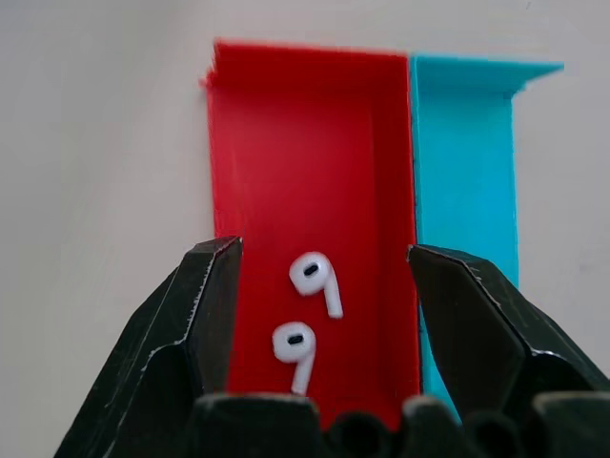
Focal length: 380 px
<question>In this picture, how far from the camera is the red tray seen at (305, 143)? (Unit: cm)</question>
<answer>18.3 cm</answer>
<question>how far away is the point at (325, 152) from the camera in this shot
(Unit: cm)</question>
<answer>18.5 cm</answer>
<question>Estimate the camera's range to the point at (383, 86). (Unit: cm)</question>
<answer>17.7 cm</answer>
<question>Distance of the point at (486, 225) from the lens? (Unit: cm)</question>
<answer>20.0 cm</answer>
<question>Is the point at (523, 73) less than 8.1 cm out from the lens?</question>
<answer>No</answer>
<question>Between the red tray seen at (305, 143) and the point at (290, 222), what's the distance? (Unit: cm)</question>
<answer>3.9 cm</answer>
